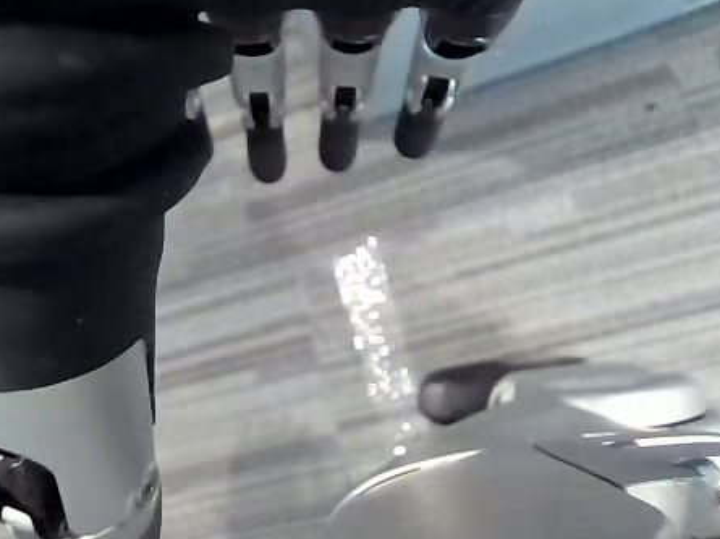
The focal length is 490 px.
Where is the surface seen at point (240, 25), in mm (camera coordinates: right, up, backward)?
(-24, 49, -94)

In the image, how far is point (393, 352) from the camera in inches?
22.93

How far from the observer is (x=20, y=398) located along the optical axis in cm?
6.7

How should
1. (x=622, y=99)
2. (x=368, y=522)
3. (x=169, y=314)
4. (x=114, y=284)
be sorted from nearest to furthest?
(x=114, y=284) < (x=368, y=522) < (x=622, y=99) < (x=169, y=314)

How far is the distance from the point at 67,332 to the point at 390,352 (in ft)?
1.743

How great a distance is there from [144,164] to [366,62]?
9.2 centimetres

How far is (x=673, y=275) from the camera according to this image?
1.729ft

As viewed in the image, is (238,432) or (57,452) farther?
(238,432)

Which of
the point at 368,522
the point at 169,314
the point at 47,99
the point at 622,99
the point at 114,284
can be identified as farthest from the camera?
the point at 169,314

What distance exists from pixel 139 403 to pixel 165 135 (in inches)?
1.85

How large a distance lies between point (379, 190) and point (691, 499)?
46.6 cm

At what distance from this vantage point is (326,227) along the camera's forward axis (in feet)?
2.012

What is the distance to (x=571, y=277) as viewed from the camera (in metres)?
0.546

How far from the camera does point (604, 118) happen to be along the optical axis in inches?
21.82

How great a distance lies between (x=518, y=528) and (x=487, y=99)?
51.5cm

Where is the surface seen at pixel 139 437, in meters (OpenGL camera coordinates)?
(-0.039, -0.029, -0.085)

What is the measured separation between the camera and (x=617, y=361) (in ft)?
1.747

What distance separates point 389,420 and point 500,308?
0.180m

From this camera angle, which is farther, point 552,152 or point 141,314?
point 552,152

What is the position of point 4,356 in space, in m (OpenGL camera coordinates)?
(-0.047, -0.012, -0.063)

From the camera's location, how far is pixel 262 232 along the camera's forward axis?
0.629 metres

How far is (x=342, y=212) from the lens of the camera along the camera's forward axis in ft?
2.004
